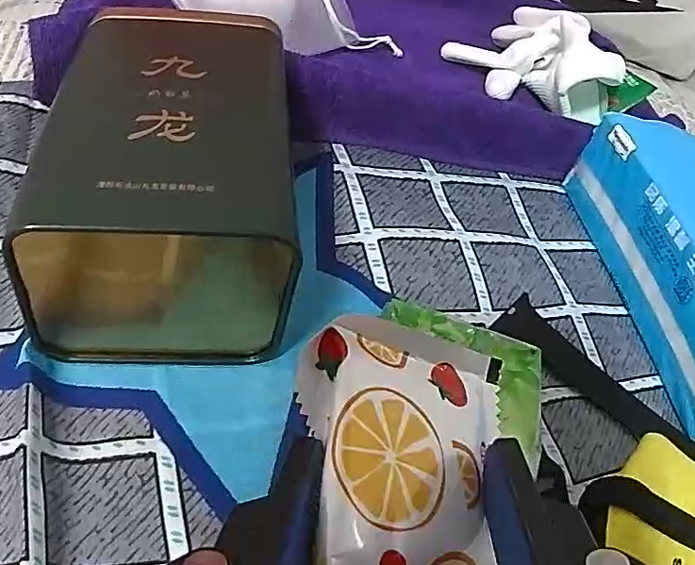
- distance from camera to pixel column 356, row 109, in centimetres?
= 25.3
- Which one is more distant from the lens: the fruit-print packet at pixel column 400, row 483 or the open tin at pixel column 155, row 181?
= open tin
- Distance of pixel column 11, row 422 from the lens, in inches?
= 5.9
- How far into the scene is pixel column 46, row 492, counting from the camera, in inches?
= 5.5
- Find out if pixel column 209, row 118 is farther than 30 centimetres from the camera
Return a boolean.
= false
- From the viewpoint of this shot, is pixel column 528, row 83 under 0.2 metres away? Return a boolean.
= false
